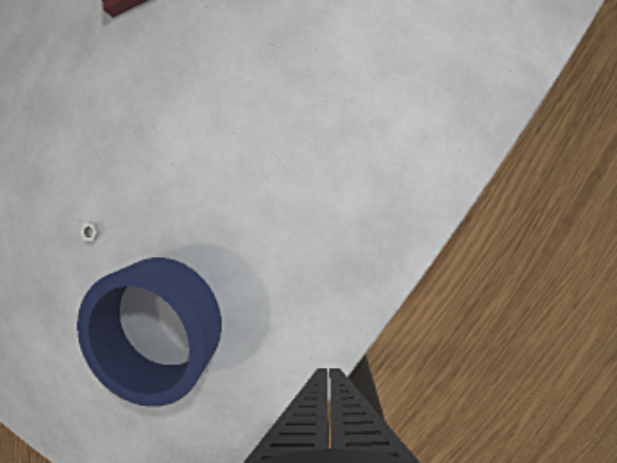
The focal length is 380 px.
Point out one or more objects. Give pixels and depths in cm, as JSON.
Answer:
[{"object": "nut", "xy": [86, 231], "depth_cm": 26.1}]

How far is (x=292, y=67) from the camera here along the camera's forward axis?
0.820 feet

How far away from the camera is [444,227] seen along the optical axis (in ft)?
0.845

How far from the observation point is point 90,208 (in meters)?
0.262

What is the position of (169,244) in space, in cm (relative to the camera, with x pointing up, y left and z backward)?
(-0.6, 10.1, -26.3)

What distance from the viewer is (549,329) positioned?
3.661ft

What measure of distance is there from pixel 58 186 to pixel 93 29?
0.429ft

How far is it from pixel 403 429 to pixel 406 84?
4.061 ft

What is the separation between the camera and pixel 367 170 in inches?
10.06

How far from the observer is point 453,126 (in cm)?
25.1

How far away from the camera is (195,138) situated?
0.840 feet

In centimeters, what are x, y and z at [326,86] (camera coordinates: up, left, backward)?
(10.1, -1.1, -25.1)

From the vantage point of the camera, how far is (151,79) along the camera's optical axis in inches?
9.94

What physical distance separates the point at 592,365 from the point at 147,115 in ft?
5.296
